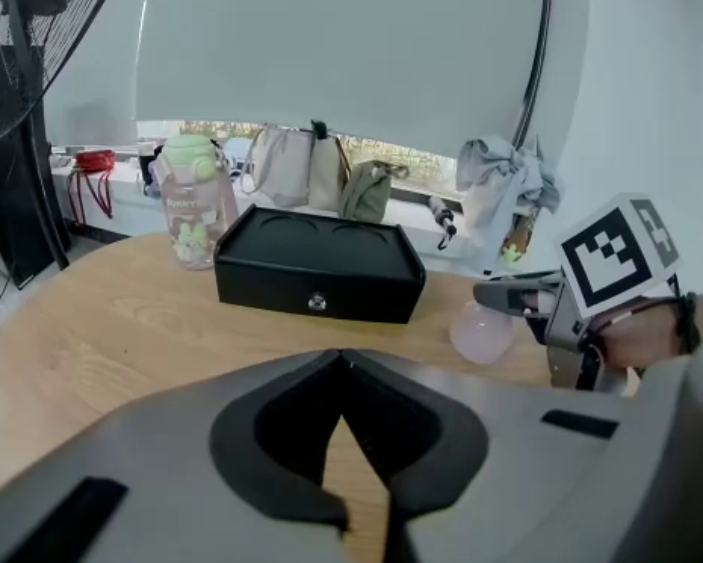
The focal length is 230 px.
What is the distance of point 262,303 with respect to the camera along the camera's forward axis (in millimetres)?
264

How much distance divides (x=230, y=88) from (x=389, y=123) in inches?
25.12

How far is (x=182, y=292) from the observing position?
0.838ft

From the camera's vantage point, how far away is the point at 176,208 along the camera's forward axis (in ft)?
0.75

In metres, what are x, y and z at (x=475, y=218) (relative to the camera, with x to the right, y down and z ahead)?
(0.437, -0.207, 0.728)

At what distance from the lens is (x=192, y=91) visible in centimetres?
58.6

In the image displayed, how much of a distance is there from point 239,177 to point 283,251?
2.394 ft

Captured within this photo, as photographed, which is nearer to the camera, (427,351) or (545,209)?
(427,351)

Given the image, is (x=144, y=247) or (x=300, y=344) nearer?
(x=300, y=344)

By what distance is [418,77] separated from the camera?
2.055 feet

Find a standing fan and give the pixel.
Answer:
(35,5)

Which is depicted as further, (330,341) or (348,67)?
(348,67)

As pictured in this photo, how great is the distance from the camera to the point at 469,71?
23.69 inches

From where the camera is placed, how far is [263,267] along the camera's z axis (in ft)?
0.77

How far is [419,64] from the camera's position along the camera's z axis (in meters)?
0.59

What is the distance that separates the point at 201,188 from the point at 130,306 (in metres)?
0.17

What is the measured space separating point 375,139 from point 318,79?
0.32 m

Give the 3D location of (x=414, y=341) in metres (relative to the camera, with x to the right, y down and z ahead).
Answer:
(0.079, 0.075, 0.283)

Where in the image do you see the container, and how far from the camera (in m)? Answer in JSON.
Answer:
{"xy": [481, 333], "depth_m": 0.249}
